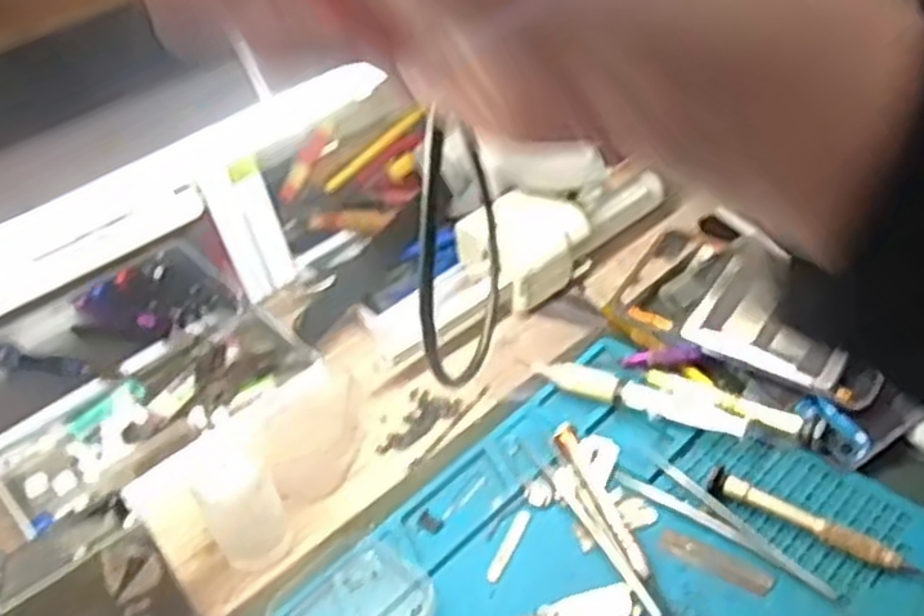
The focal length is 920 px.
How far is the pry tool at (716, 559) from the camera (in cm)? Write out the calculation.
Edge pixels: (659, 536), (773, 588)
Physical span across the line of sight ~ 5.9 cm
Span in pixels = sqrt((773 - 659)**2 + (588 - 536)**2) = 125 px
Depth = focal length * physical span / span in pixels = 920 * 5.9 / 125 = 43.4 cm
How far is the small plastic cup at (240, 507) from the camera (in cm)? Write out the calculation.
Edge pixels: (202, 443), (265, 568)
Physical span across the line of sight ~ 6.9 cm
Span in pixels = sqrt((265 - 202)**2 + (568 - 443)**2) = 140 px
Depth = focal length * physical span / span in pixels = 920 * 6.9 / 140 = 45.3 cm
